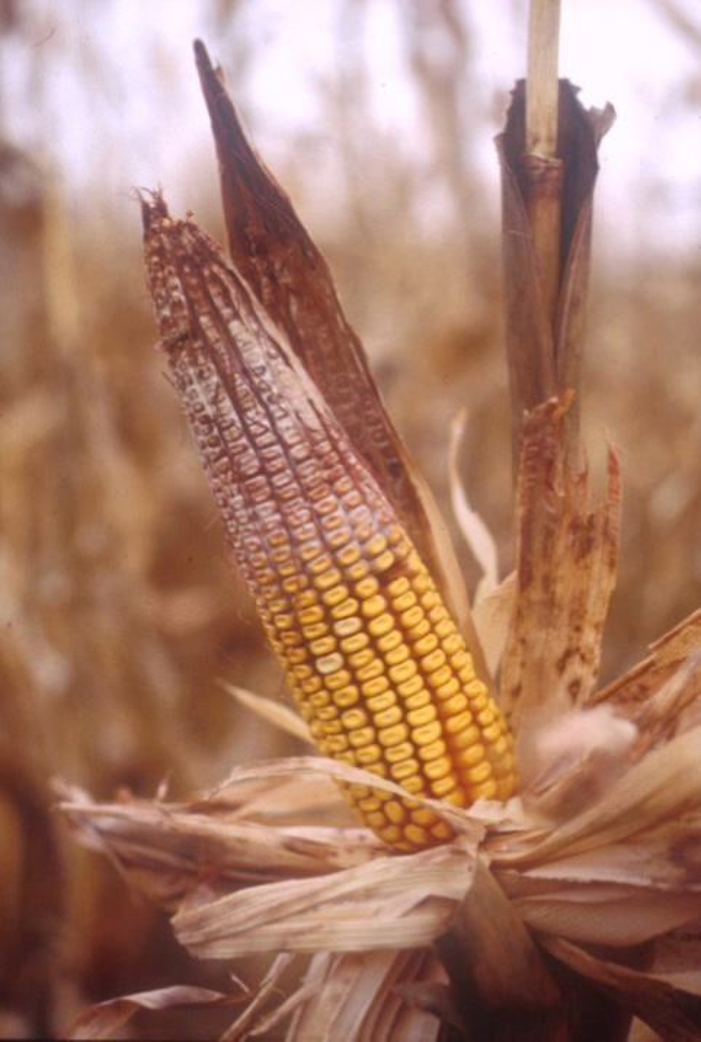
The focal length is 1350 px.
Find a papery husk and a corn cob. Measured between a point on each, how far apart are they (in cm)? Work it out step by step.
Papery husk: at (322, 333), depth ≈ 35.7 cm
Corn cob: at (325, 551), depth ≈ 34.3 cm
Difference across the image ≈ 5.8 cm
Depth difference = 35.7 - 34.3 = 1.4 cm
Distance = sqrt(difference across the image^2 + depth difference^2) = sqrt(5.8^2 + 1.4^2) = 6.0 cm
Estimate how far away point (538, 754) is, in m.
0.370
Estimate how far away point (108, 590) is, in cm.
45.2
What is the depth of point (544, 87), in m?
0.340
